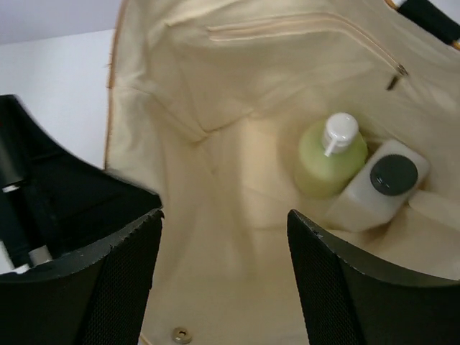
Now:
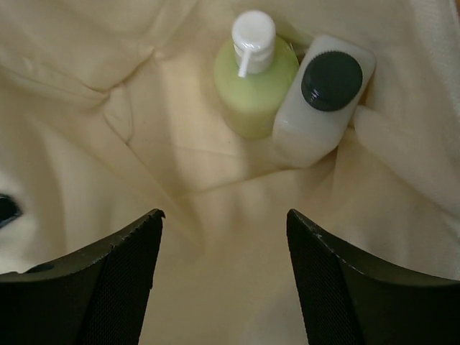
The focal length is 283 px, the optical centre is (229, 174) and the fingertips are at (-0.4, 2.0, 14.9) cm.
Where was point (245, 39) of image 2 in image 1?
[335, 131]
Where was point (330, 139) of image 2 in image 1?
[385, 215]
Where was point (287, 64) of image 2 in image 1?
[359, 152]
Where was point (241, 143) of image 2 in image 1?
[301, 198]
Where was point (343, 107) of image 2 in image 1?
[398, 194]
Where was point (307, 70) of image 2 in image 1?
[378, 163]
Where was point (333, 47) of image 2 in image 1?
[399, 152]
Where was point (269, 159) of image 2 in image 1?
[322, 217]
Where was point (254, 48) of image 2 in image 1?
[340, 138]
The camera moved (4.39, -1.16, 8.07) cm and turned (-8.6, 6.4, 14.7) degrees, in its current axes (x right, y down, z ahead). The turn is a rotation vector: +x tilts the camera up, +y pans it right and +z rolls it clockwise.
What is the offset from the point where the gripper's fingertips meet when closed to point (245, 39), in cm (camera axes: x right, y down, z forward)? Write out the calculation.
Same point in image 1: (335, 131)
Lens distortion: small
Corrected for the turn = (335, 131) rotated by (8.6, -6.4, -14.7) degrees = (284, 67)
Disparity in x = 284 - 245 = 39 px
Pixels from centre = 284 - 229 = 55 px
Depth = (focal length * move right - pixels from centre * move ahead) / disparity = (283 * 4.39 - 55 * 8.07) / 39 = (1242.37 - 443.85) / 39 = 798.52 / 39 = 20.5 cm
Right of the camera = (x - centre x) * depth / focal length = (245 - 229) * 20.5 / 283 = 1.2 cm
Down from the camera = (y - centre y) * depth / focal length = (39 - 174) * 20.5 / 283 = -9.8 cm
Offset = (right, down, depth) - fingertips = (1.2, -9.8, 20.5) - (-0.4, 2.0, 14.9) = (1.6, -11.8, 5.6) cm
Would closing now pinch that exact spot? no
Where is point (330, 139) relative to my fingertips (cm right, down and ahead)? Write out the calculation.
Same point in image 1: (385, 215)
Lens distortion: small, but the shift is too small to rely on once the turn is undone
Depth: about 18.7 cm
Right of the camera = (x - centre x) * depth / focal length = (330 - 229) * 18.7 / 283 = 6.7 cm
Down from the camera = (y - centre y) * depth / focal length = (139 - 174) * 18.7 / 283 = -2.3 cm
Offset = (right, down, depth) - fingertips = (6.7, -2.3, 18.7) - (-0.4, 2.0, 14.9) = (7.1, -4.3, 3.8) cm
Would closing now pinch that exact spot? no
